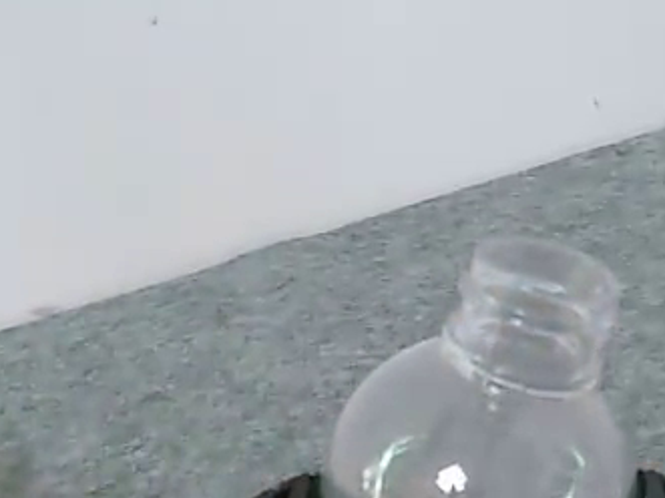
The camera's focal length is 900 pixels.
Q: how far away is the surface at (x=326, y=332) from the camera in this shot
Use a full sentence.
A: Seen from the camera, the surface at (x=326, y=332) lies at a depth of 0.431 m.
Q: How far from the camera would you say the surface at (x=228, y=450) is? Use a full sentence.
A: Seen from the camera, the surface at (x=228, y=450) lies at a depth of 0.377 m.
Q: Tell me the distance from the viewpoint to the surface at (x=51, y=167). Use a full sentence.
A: The distance from the camera to the surface at (x=51, y=167) is 0.464 m.
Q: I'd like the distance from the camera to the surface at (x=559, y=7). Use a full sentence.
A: The photo places the surface at (x=559, y=7) at a depth of 0.491 m.
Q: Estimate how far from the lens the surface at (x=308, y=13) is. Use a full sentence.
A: From where the picture was taken, the surface at (x=308, y=13) is about 0.460 m away.
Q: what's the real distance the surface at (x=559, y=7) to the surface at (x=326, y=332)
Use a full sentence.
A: Measured point to point, the surface at (x=559, y=7) and the surface at (x=326, y=332) are 0.221 m apart.
